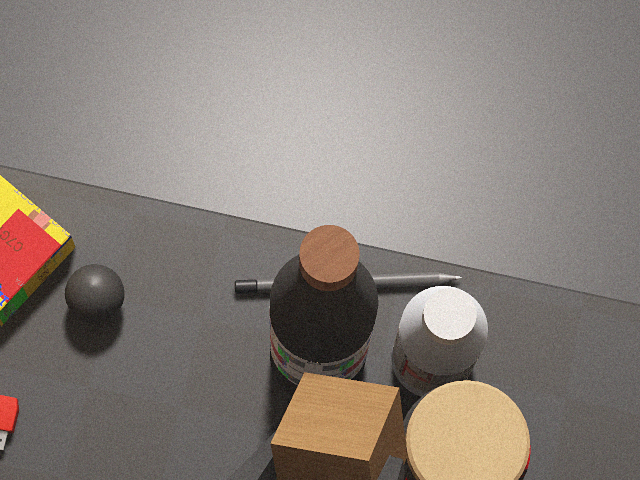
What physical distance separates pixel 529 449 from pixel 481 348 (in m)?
0.091

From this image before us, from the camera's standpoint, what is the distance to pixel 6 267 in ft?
3.466

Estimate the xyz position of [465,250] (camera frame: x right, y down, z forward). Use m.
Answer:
(0.167, 0.012, 1.969)

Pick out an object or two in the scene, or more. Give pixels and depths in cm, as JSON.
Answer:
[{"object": "cube", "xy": [338, 430], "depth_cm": 84.8}]

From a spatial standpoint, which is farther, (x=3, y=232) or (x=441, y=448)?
(x=3, y=232)

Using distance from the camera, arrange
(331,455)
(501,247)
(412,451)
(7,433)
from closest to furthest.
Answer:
1. (331,455)
2. (412,451)
3. (7,433)
4. (501,247)

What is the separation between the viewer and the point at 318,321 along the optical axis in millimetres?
909

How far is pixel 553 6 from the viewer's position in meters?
2.060

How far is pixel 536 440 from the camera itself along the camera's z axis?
1.063 meters

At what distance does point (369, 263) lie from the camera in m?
1.093

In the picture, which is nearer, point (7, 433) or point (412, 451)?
point (412, 451)

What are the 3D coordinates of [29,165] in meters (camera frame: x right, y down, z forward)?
(-0.337, -0.086, 1.984)

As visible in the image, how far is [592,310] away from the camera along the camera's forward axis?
1088 millimetres

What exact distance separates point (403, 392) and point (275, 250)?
4.81 inches

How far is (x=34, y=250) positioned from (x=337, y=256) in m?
0.278

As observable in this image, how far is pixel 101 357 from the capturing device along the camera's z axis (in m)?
1.070

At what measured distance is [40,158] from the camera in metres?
1.987

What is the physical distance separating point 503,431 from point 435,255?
1048mm
